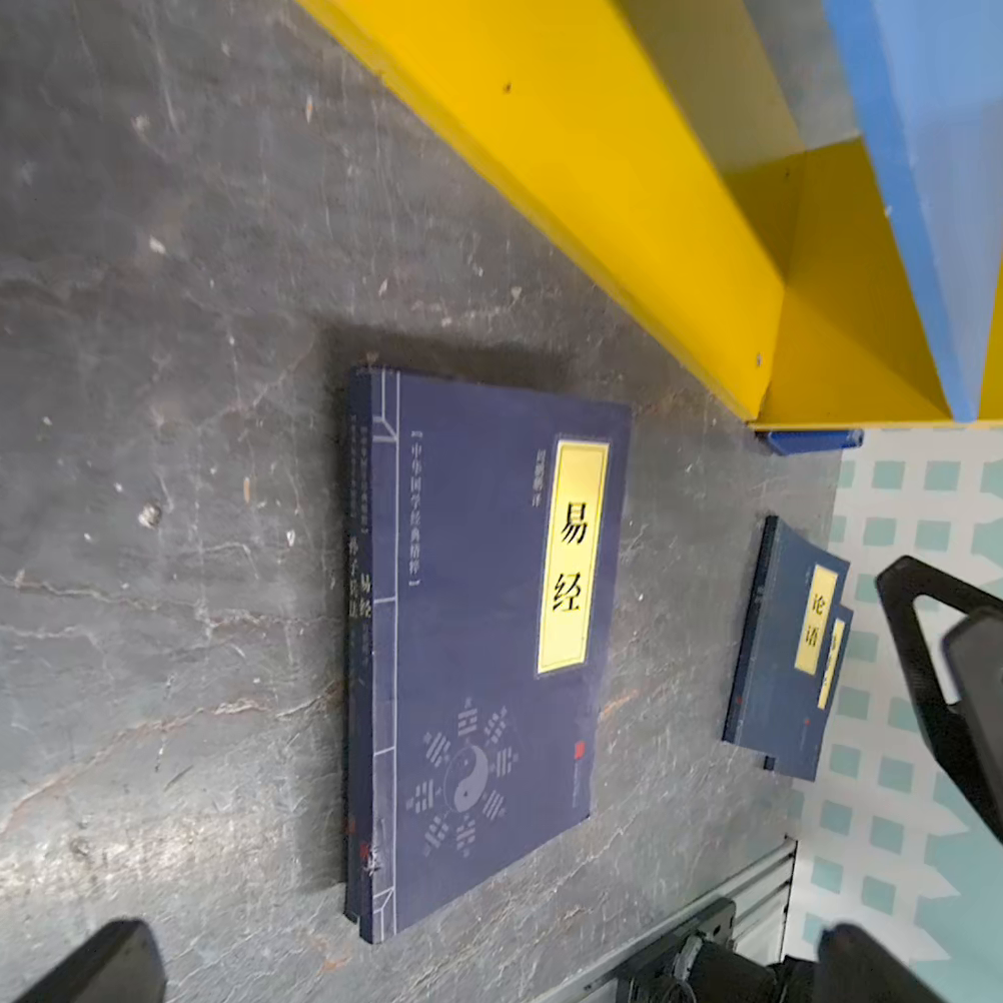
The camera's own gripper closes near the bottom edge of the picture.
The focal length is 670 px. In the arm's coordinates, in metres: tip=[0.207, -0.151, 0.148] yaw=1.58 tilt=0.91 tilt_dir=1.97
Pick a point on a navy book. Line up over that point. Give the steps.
Navy book: at (484, 472)
Spot straight below the gripper: (93, 726)
Offset right in the picture ≈ 0.127 m
Offset up in the picture ≈ 0.063 m
Picture right, in the arm's axes = (cos(yaw), sin(yaw)) = (cos(1.58), sin(1.58)) = (-0.009, 1.000)
Picture up, in the arm's axes = (-sin(yaw), cos(yaw)) = (-1.000, -0.009)
Move = offset right × picture right + offset up × picture up = 0.127 × (-0.009, 1.000) + 0.063 × (-1.000, -0.009) = (-0.064, 0.126) m
New position = tip + move = (0.207, -0.151) + (-0.064, 0.126) = (0.143, -0.025) m
Distance to move = √((-0.064)² + 0.126²) = 0.141 m
Lined up before moving (within 0.02 m)? 0.141 ≥ 0.02, so no
